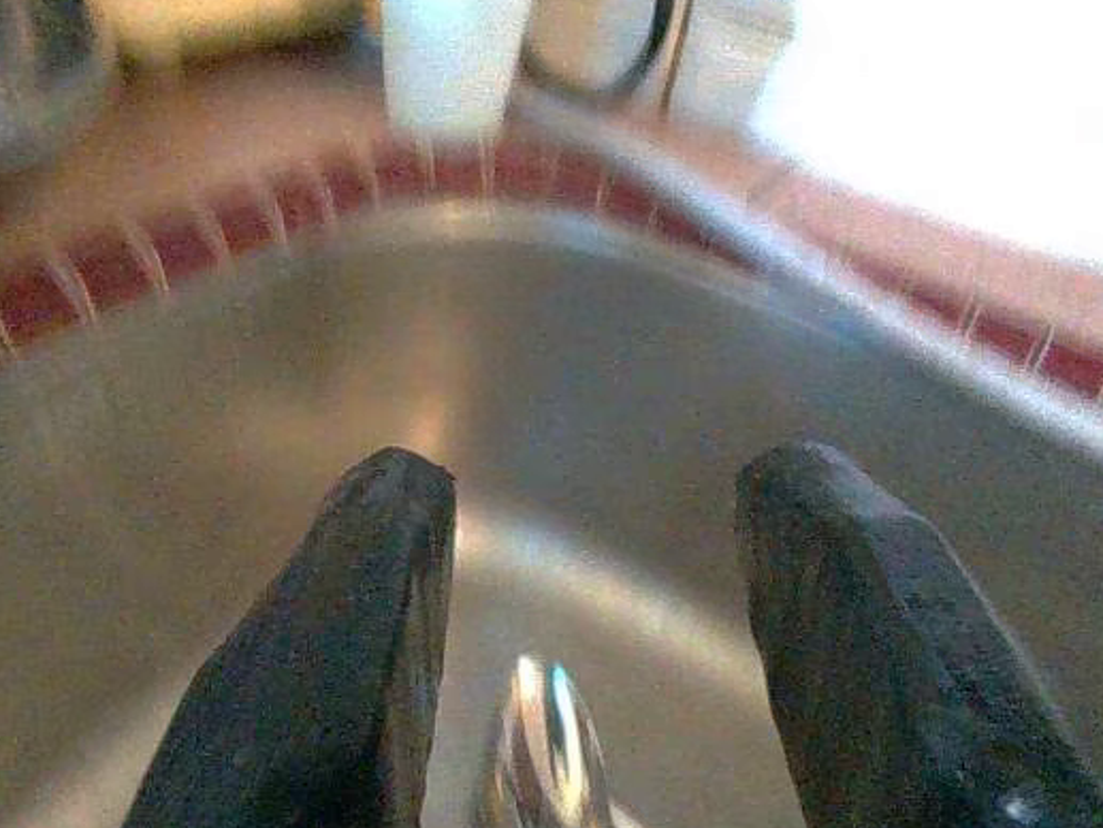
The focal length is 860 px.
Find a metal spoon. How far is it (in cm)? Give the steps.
Pixel: (545, 803)
Endpoints: (485, 784), (608, 814)
Size in the image = √((608 - 485)² + (814 - 784)²) = 127 px
Real size ≈ 4.0 cm
Depth = focal length · real size / size in the image = 860 · 4.0 / 127 = 27.1 cm
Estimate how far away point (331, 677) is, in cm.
6.2
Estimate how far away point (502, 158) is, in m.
0.27
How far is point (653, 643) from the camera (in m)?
0.31
